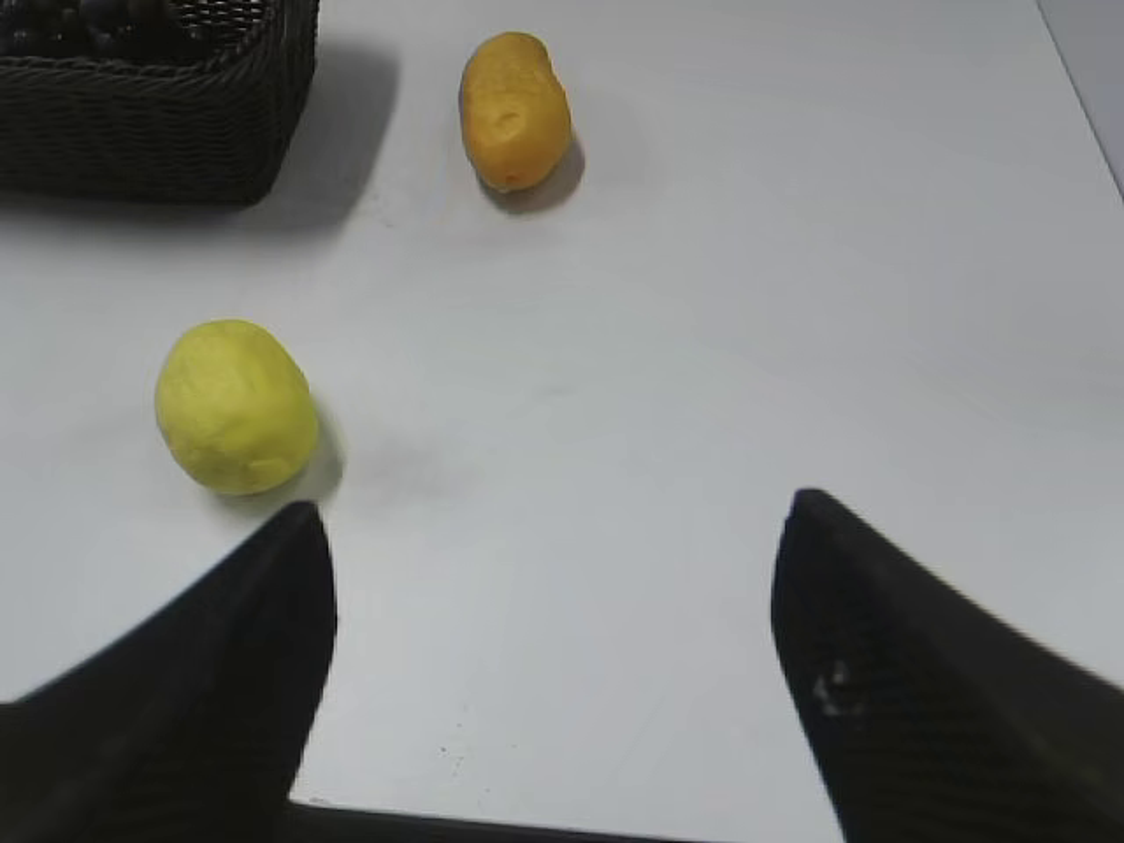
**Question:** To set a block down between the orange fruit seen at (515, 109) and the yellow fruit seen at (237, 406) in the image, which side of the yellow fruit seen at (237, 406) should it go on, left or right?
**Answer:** right

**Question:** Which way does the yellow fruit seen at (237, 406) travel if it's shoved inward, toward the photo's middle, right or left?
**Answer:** right

